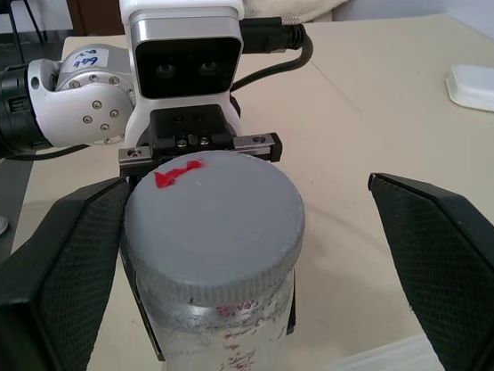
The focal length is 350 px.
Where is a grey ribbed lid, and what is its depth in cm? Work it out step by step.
Pixel: (214, 237)
Endpoints: (125, 228), (303, 228)
Apparent span = 303 - 125 = 178 px
Real span ≈ 4.4 cm
Distance from the camera = focal length * real span / apparent span = 350 * 4.4 / 178 = 8.7 cm
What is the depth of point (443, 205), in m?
0.073
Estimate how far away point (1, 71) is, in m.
0.219
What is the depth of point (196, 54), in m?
0.136
